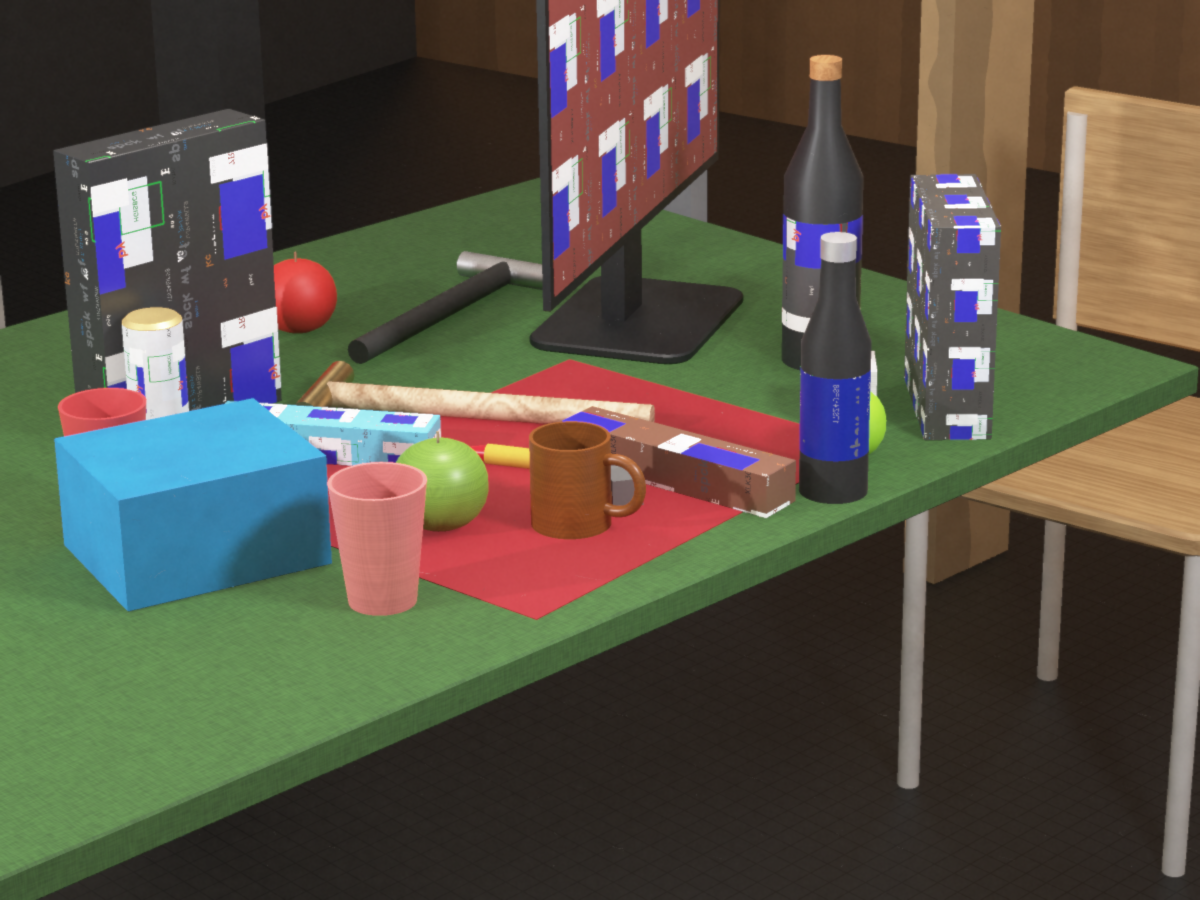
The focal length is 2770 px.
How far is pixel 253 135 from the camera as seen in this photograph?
8.264 feet

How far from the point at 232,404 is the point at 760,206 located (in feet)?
12.26

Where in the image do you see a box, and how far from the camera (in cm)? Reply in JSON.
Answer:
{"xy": [951, 306], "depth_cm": 246.7}

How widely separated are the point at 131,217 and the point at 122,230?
1.4 centimetres

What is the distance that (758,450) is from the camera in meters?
2.39

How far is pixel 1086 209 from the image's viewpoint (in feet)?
11.93

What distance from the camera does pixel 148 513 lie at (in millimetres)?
2179

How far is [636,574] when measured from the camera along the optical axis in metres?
2.25

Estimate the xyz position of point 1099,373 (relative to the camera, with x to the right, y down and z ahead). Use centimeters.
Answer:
(48.2, -7.4, 267.0)

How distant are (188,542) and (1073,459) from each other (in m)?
1.55

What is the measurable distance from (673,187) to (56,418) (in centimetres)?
69.0

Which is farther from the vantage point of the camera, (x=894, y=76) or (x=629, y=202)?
(x=894, y=76)

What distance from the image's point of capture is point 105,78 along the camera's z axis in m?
6.38

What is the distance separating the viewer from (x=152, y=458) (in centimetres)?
224.0

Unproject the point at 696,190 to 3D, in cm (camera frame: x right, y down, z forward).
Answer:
(17.2, -46.2, 492.5)

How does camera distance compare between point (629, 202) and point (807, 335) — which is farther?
point (629, 202)

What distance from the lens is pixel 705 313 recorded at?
2814mm
